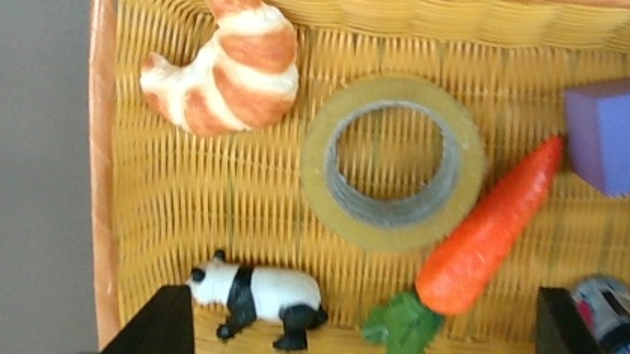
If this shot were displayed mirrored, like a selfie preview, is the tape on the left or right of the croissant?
Left
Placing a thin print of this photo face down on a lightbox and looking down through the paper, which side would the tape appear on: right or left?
Left
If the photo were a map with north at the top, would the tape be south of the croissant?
Yes
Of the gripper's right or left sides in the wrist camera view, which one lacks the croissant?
Right
